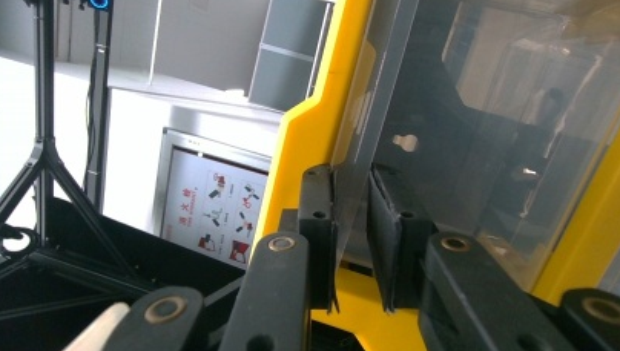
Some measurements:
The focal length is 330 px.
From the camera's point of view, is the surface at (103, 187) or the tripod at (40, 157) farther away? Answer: surface at (103, 187)
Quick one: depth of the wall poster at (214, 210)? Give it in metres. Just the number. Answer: 1.51
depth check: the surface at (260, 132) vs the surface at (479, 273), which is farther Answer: surface at (260, 132)
